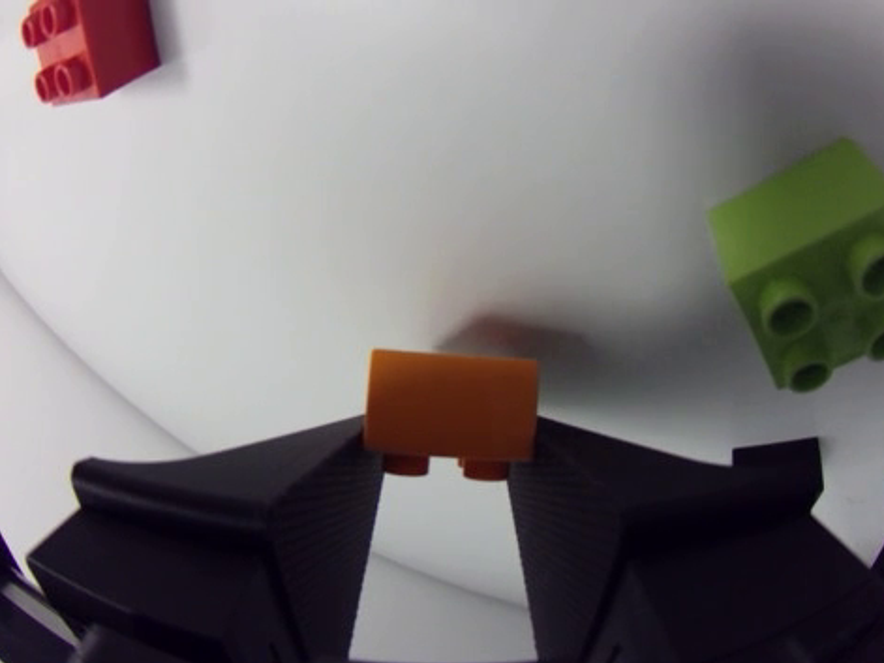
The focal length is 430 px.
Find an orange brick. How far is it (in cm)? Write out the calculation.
Location: (451, 402)
Endpoints: (366, 401), (536, 412)
Apparent size = √((536 − 366)² + (412 − 401)²) = 170 px
Physical size ≈ 3.2 cm
Distance from the camera = focal length × physical size / apparent size = 430 × 3.2 / 170 = 8.1 cm
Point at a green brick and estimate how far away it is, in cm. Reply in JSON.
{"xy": [785, 224], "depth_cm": 4.6}
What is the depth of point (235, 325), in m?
0.147
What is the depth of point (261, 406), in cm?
20.1
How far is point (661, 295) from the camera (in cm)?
7.8
